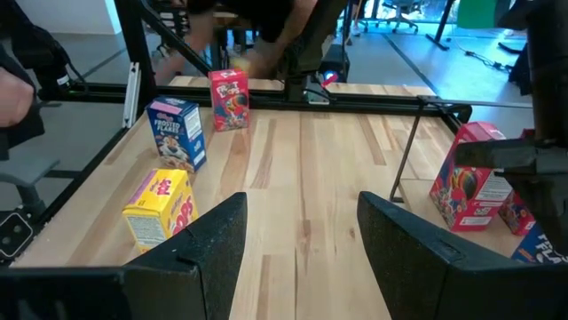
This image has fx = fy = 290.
The longest side of the red box @ (229, 80) is approximately 12.4 cm.
To grasp the red box @ (229, 80), the gripper must open about 7.4 cm.
Looking through the camera, the yellow box @ (161, 210) is about 28.7 cm away.
The blue box @ (535, 252) lies at a distance from the red box @ (229, 80) of about 52.1 cm.
